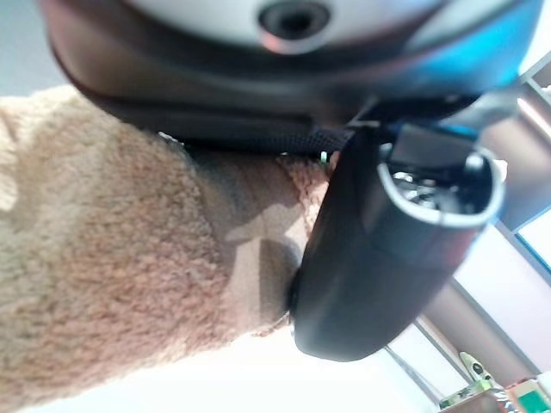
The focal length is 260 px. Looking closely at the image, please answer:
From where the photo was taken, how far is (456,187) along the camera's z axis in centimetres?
5.3

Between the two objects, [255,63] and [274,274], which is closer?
[255,63]

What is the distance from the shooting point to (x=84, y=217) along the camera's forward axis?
0.207 feet

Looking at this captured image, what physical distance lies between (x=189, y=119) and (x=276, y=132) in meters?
0.021

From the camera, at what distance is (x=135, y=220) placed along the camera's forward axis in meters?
0.066

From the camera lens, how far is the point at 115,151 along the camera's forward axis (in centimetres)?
6.8

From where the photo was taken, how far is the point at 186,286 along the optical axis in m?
0.071

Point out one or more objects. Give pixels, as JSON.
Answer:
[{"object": "cloth", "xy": [112, 258]}]

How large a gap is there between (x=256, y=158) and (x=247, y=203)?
0.61 inches

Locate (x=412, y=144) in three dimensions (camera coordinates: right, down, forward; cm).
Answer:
(2.5, -1.5, 5.3)

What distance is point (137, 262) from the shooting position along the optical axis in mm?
65

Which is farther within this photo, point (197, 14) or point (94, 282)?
point (94, 282)

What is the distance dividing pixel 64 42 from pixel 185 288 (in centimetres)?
5.8

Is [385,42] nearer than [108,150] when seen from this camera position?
Yes

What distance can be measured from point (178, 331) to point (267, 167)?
5.5 centimetres

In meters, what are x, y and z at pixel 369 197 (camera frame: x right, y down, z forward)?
(0.017, -0.004, 0.053)

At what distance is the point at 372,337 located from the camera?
0.071 m

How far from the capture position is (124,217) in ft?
0.215
